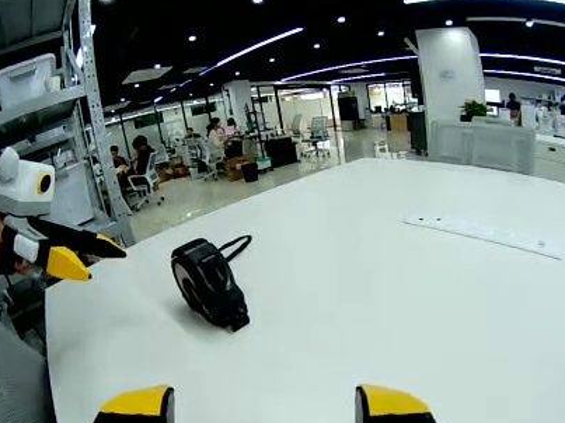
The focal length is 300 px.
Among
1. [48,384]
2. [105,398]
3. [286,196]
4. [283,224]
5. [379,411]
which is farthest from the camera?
[286,196]

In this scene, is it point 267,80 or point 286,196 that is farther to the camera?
point 267,80

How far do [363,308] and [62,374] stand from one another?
0.350 metres

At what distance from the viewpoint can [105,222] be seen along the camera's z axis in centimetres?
101.3

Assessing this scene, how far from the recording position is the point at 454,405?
15.7 centimetres

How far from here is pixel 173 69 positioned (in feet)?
16.619

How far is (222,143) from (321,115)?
2034 millimetres

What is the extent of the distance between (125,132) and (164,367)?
592.6cm

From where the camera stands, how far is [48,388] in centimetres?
22.1

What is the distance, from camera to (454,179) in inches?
28.87

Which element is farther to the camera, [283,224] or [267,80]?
[267,80]

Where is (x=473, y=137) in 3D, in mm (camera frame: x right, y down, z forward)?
(705, -295, 915)

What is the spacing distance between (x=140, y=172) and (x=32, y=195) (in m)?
4.270

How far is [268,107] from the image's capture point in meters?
5.692

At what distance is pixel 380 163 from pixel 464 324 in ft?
2.934

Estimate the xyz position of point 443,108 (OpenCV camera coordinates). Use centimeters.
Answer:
(286.6, -192.0, 452.3)

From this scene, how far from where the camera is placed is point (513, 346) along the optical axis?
19.0 centimetres

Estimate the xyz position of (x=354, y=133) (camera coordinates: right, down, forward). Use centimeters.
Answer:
(144.8, -160.1, 577.1)

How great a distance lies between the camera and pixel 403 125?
5.597 m

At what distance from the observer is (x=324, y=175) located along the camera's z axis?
0.955 m

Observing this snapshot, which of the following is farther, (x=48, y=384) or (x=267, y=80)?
(x=267, y=80)

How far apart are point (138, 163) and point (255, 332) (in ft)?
14.565

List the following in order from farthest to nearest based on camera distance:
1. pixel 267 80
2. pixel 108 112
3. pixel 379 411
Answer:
pixel 267 80 > pixel 108 112 > pixel 379 411
